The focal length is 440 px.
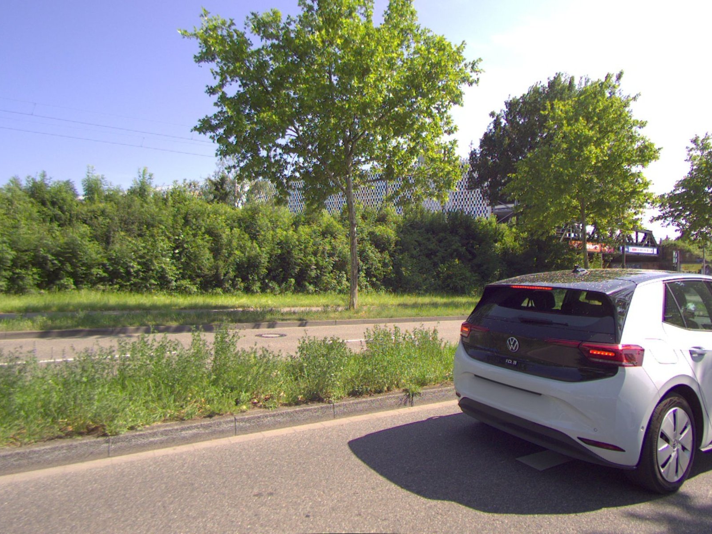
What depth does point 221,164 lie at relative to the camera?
1562cm

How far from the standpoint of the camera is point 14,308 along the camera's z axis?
40.9 feet

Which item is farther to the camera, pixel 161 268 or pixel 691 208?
pixel 691 208

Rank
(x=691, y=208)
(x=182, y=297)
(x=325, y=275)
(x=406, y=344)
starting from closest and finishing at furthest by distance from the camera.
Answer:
(x=406, y=344) < (x=182, y=297) < (x=325, y=275) < (x=691, y=208)

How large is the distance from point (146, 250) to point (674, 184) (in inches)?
1485

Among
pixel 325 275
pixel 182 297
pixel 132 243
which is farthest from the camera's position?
pixel 325 275

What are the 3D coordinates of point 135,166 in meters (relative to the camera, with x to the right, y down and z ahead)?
(-14.27, -6.27, 28.41)

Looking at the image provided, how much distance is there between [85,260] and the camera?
21194mm

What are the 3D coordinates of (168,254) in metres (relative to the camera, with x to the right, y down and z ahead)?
(-10.60, -0.66, 24.81)

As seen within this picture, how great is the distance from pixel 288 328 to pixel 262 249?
14.6 m

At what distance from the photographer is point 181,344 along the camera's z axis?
8.74 metres

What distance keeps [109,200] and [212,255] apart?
614 cm

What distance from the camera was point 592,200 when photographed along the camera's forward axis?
22827 mm

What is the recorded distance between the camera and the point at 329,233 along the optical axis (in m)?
30.0

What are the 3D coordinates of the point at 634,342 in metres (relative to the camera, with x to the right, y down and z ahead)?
(1.90, 0.50, 3.00)

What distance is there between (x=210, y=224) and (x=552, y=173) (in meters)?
19.0

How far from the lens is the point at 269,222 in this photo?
97.0ft

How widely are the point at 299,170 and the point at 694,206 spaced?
105 ft

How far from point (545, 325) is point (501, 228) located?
134 ft

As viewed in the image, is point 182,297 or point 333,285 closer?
point 182,297

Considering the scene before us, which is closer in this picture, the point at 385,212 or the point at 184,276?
the point at 184,276

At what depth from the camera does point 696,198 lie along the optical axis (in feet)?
113

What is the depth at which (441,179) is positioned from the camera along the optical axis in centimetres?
1731
